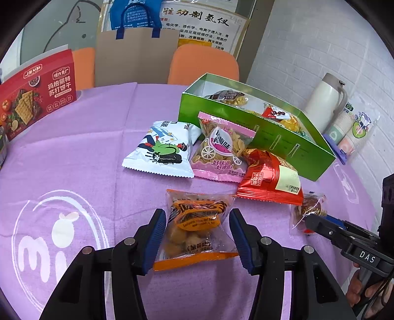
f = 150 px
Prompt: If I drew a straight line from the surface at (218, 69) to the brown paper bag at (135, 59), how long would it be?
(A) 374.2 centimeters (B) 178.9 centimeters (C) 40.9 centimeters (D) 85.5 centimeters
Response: C

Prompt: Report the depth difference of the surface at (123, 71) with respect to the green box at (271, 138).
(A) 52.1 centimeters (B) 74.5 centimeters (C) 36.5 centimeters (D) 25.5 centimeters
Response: C

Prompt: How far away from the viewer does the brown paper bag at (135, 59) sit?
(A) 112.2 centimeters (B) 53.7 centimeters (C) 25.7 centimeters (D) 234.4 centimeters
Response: B

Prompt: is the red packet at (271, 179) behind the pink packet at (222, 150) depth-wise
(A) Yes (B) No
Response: B

